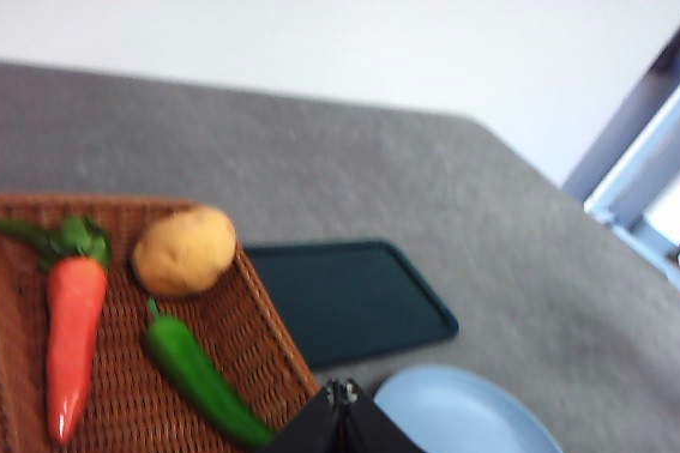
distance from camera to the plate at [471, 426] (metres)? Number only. 0.510
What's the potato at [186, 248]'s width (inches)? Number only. 3.3
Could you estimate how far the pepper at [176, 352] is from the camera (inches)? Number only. 15.2
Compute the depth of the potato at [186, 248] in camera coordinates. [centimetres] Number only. 41.5
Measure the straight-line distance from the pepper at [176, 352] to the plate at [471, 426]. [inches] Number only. 11.1
